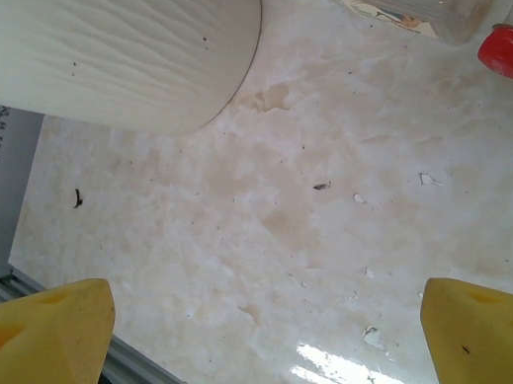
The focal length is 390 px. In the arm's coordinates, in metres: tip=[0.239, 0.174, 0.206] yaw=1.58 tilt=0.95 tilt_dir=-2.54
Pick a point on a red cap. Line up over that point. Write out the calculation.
Red cap: at (512, 52)
Where the gripper would land: (461, 277)
Offset right in the picture ≈ 0.052 m
Offset up in the picture ≈ 0.119 m
Picture right, in the arm's axes = (cos(yaw), sin(yaw)) = (cos(1.58), sin(1.58)) = (-0.009, 1.000)
Picture up, in the arm's axes = (-sin(yaw), cos(yaw)) = (-1.000, -0.009)
Move = offset right · picture right + offset up · picture up = 0.052 · (-0.009, 1.000) + 0.119 · (-1.000, -0.009) = (-0.119, 0.051) m
New position = tip + move = (0.239, 0.174) + (-0.119, 0.051) = (0.120, 0.225) m
Length of the move = √((-0.119)² + 0.051²) = 0.129 m
Lined up already (within 0.02 m)? 0.129 ≥ 0.02, so no
